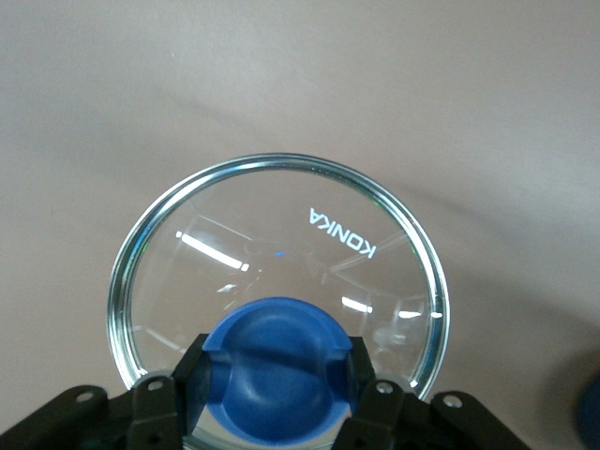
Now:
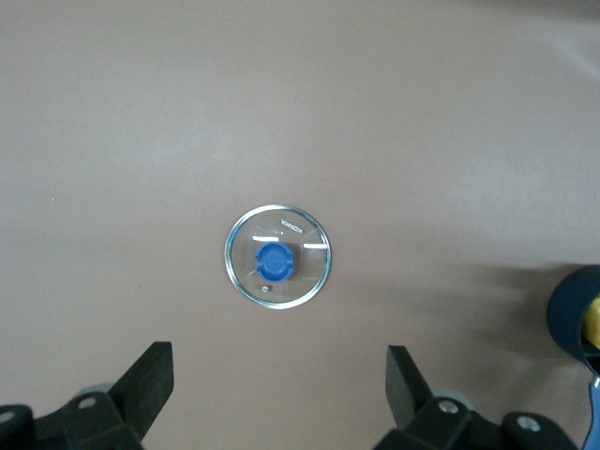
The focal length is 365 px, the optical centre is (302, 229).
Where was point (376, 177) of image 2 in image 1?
[401, 147]
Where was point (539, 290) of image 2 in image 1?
[581, 364]
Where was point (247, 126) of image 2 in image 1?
[228, 17]
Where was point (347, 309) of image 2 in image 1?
hidden
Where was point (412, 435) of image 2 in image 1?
on the gripper
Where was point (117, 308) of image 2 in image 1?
[22, 232]
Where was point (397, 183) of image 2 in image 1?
[429, 164]
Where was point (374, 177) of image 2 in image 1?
[398, 146]
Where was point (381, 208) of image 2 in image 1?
[394, 194]
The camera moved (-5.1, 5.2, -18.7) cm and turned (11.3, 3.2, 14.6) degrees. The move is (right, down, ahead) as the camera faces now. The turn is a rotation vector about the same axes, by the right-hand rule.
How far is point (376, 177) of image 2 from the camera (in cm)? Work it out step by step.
Same point in image 1: (401, 147)
Lens distortion: small
Without the rotation = (401, 147) rotated by (-11.3, -3.2, -14.6) degrees = (363, 201)
Shift in y = 201 - 177 = 24 px
Pixels from centre = 201 - 229 = -28 px
Depth = (focal length · move down - pixels from centre · move ahead) / shift = (365 · 5.2 - (-28) · (-18.7)) / 24 = (1898 - 523.6) / 24 = 1374.4 / 24 = 57.3 cm
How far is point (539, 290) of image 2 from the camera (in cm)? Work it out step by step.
Same point in image 1: (581, 364)
Lens distortion: small
Without the rotation = (581, 364) rotated by (-11.3, -3.2, -14.6) degrees = (604, 366)
Shift in y = 366 - 290 = 76 px
Pixels from centre = 366 - 229 = 137 px
Depth = (focal length · move down - pixels from centre · move ahead) / shift = (365 · 5.2 - 137 · (-18.7)) / 76 = (1898 - (-2561.9)) / 76 = 4459.9 / 76 = 58.7 cm
